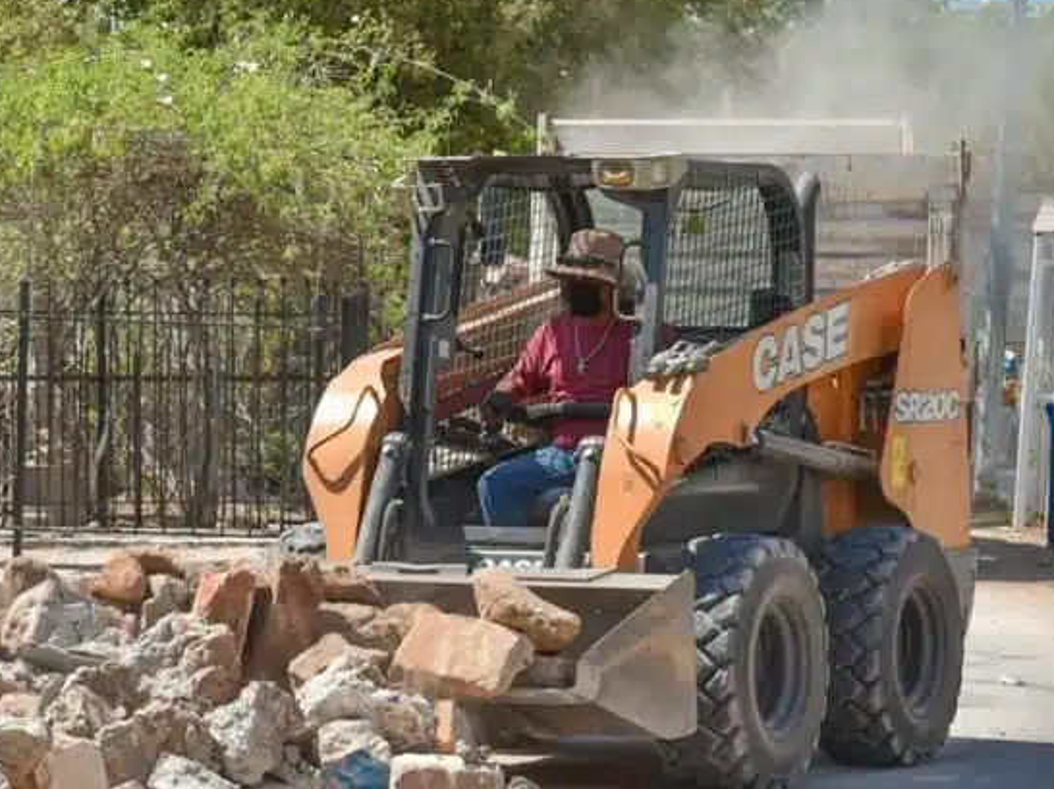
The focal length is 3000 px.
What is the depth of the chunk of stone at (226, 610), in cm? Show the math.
Edges: (244, 566), (244, 657)
Real span ≈ 34.5 cm
Span in pixels = 657 − 566 = 91 px
Distance from the camera = focal length × real span / span in pixels = 3000 × 34.5 / 91 = 1137.4 cm
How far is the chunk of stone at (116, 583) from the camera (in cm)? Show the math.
Edges: (91, 581), (149, 581)
Real span ≈ 23.3 cm
Span in pixels = 149 − 91 = 58 px
Distance from the camera = focal length × real span / span in pixels = 3000 × 23.3 / 58 = 1205.2 cm
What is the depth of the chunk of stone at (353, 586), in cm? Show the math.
Edges: (321, 591), (383, 597)
Real span ≈ 24.5 cm
Span in pixels = √((383 − 321)² + (597 − 591)²) = 62 px
Distance from the camera = focal length × real span / span in pixels = 3000 × 24.5 / 62 = 1185.5 cm
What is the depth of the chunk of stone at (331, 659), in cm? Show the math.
Edges: (288, 666), (387, 656)
Real span ≈ 37.2 cm
Span in pixels = √((387 − 288)² + (666 − 656)²) = 100 px
Distance from the camera = focal length × real span / span in pixels = 3000 × 37.2 / 100 = 1116.0 cm
